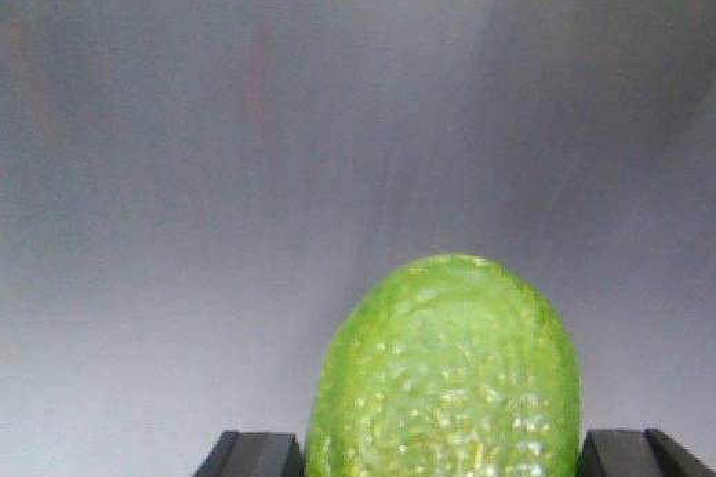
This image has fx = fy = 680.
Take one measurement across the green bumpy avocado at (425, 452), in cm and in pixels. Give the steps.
Real size: about 4.5 cm
Opposite edges: (305, 452), (577, 452)
Size in pixels = 577 - 305 = 272 px
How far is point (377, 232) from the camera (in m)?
0.23
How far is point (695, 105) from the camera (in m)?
0.26
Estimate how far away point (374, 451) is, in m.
0.11
